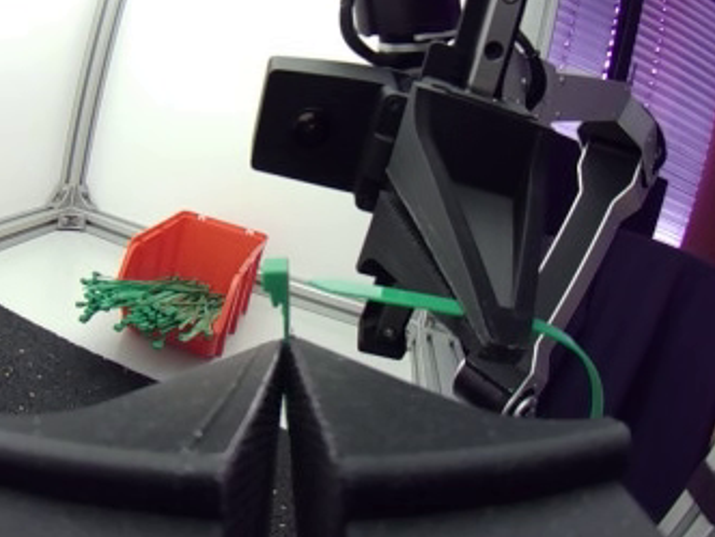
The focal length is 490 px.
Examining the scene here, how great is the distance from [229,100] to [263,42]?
118 millimetres

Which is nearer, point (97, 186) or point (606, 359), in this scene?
point (97, 186)

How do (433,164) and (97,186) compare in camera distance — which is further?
(97,186)

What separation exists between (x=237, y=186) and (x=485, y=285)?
772 mm

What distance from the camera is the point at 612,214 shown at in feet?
1.376

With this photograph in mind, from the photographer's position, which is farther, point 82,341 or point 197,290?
point 197,290

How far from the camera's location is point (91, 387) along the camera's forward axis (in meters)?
0.437

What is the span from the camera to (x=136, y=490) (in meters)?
0.037

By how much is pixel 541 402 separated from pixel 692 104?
2423 mm

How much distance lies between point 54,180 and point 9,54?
28.8 centimetres

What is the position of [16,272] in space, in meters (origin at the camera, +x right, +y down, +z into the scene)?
(-0.497, 0.018, 0.592)

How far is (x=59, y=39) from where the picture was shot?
645mm

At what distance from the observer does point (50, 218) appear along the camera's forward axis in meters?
0.753

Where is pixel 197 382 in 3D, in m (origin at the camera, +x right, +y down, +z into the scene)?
(-0.023, 0.017, 0.068)

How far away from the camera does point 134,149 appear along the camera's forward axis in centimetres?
81.3

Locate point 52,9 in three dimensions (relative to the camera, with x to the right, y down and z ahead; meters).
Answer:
(-0.485, -0.416, 0.596)

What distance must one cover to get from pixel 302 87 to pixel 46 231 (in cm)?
79.3

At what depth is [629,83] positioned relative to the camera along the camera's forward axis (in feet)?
7.260

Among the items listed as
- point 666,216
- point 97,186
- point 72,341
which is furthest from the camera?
point 666,216

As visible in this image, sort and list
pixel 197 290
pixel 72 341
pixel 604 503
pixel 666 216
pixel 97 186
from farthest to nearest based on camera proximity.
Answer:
1. pixel 666 216
2. pixel 97 186
3. pixel 197 290
4. pixel 72 341
5. pixel 604 503

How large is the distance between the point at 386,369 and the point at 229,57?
0.576 metres

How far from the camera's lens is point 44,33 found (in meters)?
0.600

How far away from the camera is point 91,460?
37 mm
